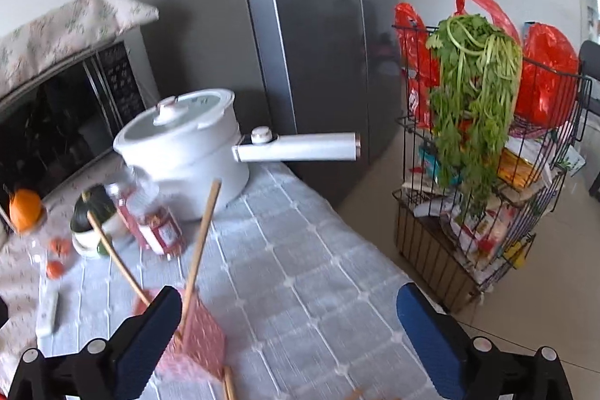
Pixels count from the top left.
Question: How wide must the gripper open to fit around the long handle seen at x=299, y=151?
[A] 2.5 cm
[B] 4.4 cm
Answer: B

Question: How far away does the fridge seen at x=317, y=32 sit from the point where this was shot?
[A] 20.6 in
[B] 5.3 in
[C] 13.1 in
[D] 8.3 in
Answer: A

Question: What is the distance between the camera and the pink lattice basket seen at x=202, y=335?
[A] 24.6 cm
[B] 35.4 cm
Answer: A

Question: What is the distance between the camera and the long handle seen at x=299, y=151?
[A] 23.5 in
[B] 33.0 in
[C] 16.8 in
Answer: C

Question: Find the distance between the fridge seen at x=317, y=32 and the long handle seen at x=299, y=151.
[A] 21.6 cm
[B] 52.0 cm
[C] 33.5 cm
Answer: C

